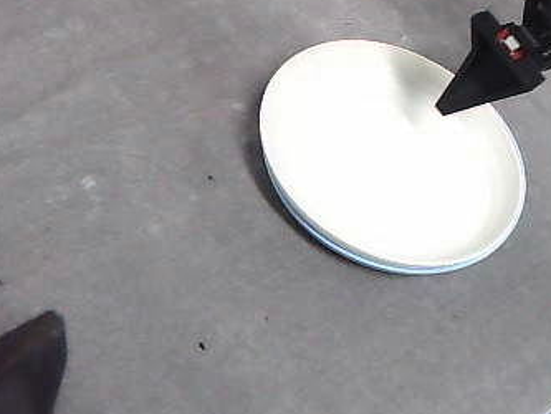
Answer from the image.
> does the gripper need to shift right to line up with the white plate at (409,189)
Yes.
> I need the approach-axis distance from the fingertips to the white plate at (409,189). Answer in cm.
39.7 cm.
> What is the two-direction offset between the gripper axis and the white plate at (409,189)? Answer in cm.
4.5 cm to the right, then 14.9 cm down.
